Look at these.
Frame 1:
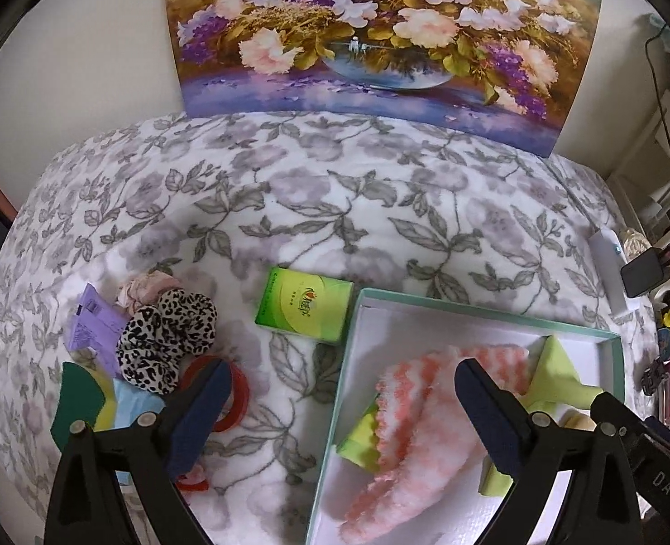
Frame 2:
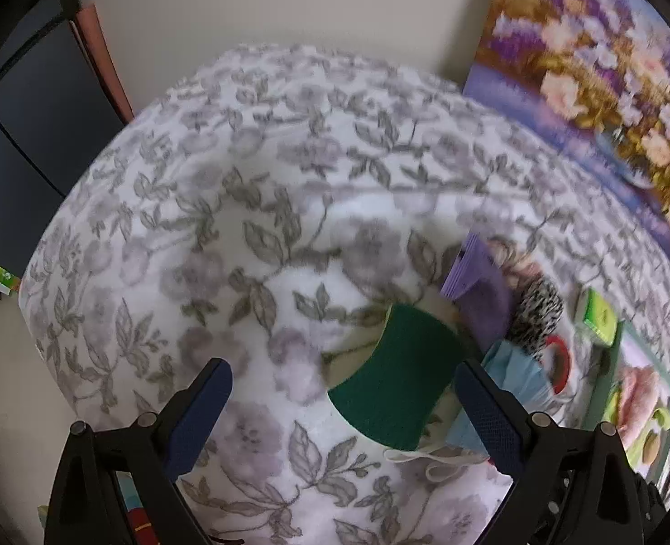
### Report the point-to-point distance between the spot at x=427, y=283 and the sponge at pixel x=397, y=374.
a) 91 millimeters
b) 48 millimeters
a)

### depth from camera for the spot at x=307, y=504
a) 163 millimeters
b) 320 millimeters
a)

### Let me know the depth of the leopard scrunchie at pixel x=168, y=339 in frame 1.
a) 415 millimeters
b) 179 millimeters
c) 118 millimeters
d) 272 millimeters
b)

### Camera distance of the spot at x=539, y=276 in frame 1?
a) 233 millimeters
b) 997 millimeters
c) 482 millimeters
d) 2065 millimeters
a)

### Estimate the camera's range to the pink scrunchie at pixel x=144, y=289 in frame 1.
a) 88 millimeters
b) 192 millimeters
b)

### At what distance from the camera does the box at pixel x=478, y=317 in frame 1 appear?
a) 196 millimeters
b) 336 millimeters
a)

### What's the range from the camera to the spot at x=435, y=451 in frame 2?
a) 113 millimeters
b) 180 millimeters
b)

